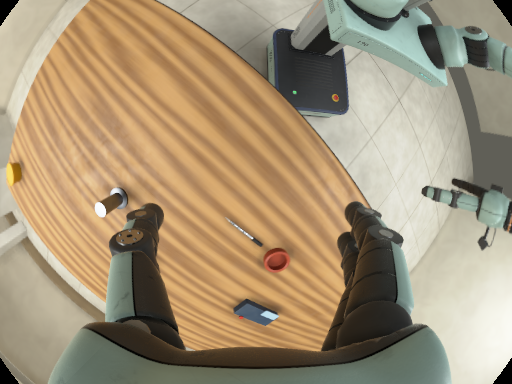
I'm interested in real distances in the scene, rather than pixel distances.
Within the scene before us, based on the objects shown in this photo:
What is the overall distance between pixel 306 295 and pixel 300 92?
3.270 feet

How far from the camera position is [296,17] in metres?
0.962

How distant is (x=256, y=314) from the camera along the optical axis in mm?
545

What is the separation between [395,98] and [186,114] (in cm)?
189.5

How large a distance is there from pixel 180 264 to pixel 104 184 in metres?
0.319

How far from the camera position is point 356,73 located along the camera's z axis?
115.2cm

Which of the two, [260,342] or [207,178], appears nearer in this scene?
[207,178]

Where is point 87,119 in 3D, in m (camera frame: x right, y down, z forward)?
(-0.466, -0.201, 0.327)

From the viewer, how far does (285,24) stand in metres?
0.976

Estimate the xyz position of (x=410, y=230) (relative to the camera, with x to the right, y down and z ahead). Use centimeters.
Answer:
(199.4, 49.7, 174.4)

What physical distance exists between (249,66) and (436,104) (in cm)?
267.7

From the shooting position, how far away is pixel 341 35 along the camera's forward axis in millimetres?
285

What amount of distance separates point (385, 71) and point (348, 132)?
0.845m

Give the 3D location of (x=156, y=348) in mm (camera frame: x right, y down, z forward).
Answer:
(-22, 35, 26)

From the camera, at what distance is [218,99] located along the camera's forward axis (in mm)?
382

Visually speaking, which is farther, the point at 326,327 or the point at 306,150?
the point at 326,327

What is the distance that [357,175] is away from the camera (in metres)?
1.390

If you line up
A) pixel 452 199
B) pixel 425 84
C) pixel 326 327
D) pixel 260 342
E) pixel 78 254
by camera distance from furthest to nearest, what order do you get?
pixel 425 84, pixel 326 327, pixel 260 342, pixel 78 254, pixel 452 199

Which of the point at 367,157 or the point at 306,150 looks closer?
the point at 306,150

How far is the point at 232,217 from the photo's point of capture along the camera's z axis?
0.464 m

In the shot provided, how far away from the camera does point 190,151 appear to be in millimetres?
405

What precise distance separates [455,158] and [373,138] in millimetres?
2204

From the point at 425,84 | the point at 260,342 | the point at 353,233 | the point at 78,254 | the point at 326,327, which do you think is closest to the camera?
the point at 353,233
